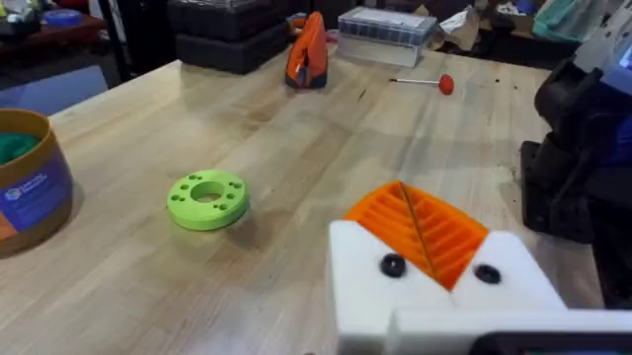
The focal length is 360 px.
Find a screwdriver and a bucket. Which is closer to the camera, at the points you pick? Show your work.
Screwdriver: pixel (446, 83), depth ≈ 70.5 cm
Bucket: pixel (36, 177), depth ≈ 33.3 cm
Depths: 33.3 < 70.5
Closer: bucket
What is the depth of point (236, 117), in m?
0.591
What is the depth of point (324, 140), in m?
0.545
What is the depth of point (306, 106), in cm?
63.4
